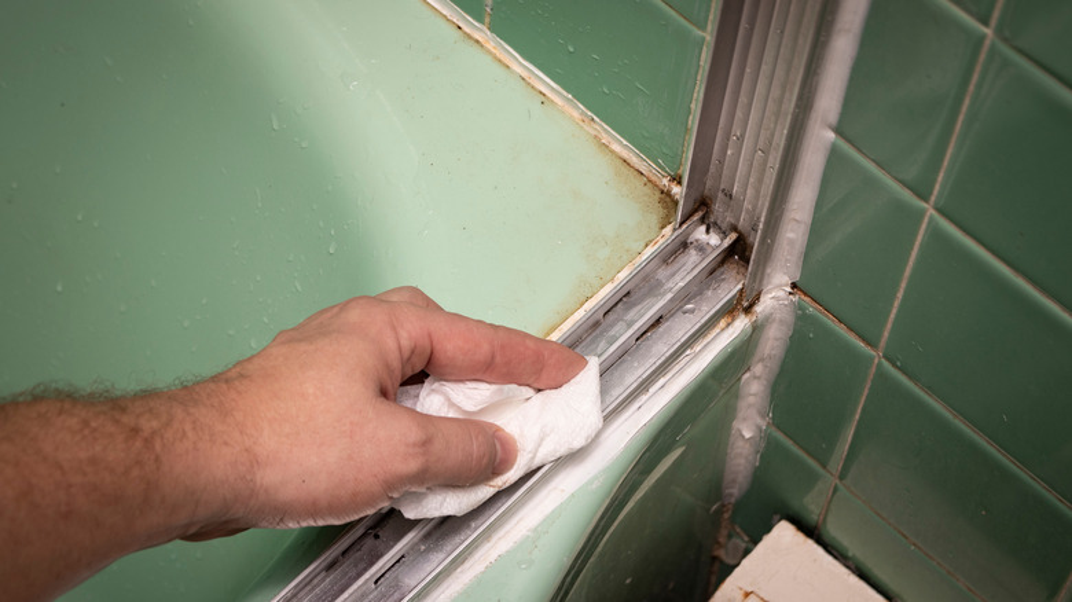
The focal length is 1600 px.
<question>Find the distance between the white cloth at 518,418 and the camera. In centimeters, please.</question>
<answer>81.1 cm</answer>
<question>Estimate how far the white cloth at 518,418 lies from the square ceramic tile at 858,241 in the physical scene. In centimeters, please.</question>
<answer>19.5 cm</answer>
